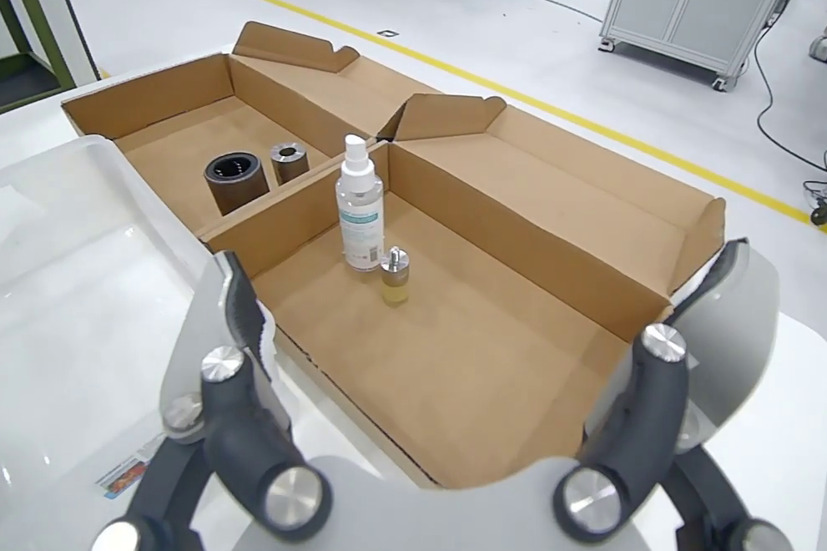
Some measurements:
In camera coordinates, the small brass-coloured fitting has a depth of 356 mm.
The upright white spray bottle is approximately 39 mm in width.
Out of the smaller grey metal cylinder and the open brown cardboard box, the one further from the camera is the smaller grey metal cylinder.
